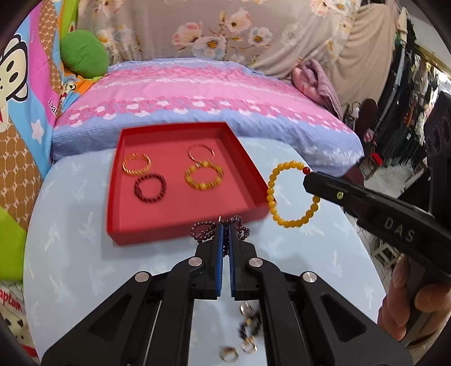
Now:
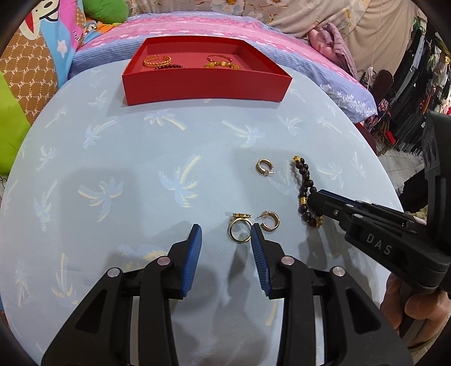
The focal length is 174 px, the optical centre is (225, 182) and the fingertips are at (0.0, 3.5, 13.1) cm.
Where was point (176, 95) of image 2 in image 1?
[163, 238]
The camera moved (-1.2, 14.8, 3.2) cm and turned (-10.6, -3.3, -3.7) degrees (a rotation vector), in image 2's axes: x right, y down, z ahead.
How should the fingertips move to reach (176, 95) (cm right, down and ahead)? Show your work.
Same point in image 1: (163, 238)
Lens distortion: too large to triangulate
Estimated depth ≈ 20.5 cm
Right of the camera ≈ -6.7 cm
Down from the camera ≈ -11.8 cm
Offset = (right, down, depth) - fingertips = (-6.7, -11.8, 20.5) - (0.0, 3.5, 13.1) = (-6.7, -15.3, 7.4) cm
Between the fingers? no
